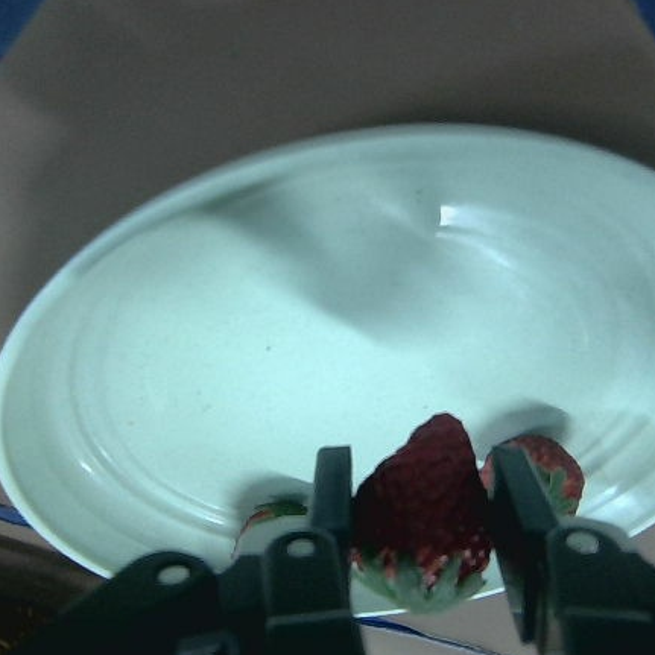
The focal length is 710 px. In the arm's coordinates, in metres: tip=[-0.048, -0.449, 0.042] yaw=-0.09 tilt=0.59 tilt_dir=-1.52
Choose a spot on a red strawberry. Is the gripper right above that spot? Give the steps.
Red strawberry: at (420, 541)
Spot straight below the gripper: (404, 353)
Offset right in the picture ≈ -0.005 m (measured parallel to the ground, though from here the point appears right of the landing spot)
Offset up in the picture ≈ 0.017 m (measured parallel to the ground, though from here the point appears below the landing spot)
Picture right, in the arm's axes = (cos(yaw), sin(yaw)) = (cos(-0.09), sin(-0.09)) = (0.996, -0.090)
Picture up, in the arm's axes = (-sin(yaw), cos(yaw)) = (0.090, 0.996)
Move = offset right · picture right + offset up · picture up = -0.005 · (0.996, -0.090) + 0.017 · (0.090, 0.996) = (-0.003, 0.017) m
Goal = tip + move = (-0.048, -0.449) + (-0.003, 0.017) = (-0.051, -0.432) m
Length of the move = √((-0.003)² + 0.017²) = 0.017 m
Lined up (within 0.02 m)? 0.017 < 0.02, so yes
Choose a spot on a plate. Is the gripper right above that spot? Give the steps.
Plate: at (339, 287)
Spot straight below the gripper: (404, 353)
Offset right in the picture ≈ -0.015 m
Offset up in the picture ≈ 0.027 m
Picture right, in the arm's axes = (cos(yaw), sin(yaw)) = (cos(-0.09), sin(-0.09)) = (0.996, -0.090)
Picture up, in the arm's axes = (-sin(yaw), cos(yaw)) = (0.090, 0.996)
Move = offset right · picture right + offset up · picture up = -0.015 · (0.996, -0.090) + 0.027 · (0.090, 0.996) = (-0.013, 0.028) m
Goal = tip + move = (-0.048, -0.449) + (-0.013, 0.028) = (-0.061, -0.421) m
Length of the move = √((-0.013)² + 0.028²) = 0.031 m
Lined up (within 0.02 m)? 0.031 ≥ 0.02, so no
